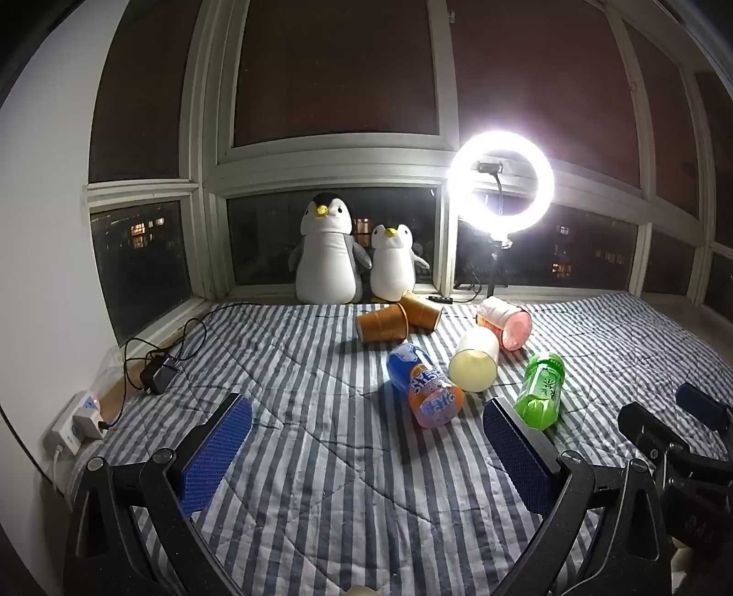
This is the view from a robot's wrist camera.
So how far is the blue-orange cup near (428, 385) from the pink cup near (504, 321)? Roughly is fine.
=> ~24 centimetres
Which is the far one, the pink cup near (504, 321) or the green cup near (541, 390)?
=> The pink cup
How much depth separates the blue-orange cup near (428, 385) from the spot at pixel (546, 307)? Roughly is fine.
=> ~35 centimetres
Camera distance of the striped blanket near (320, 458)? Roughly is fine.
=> ~29 centimetres
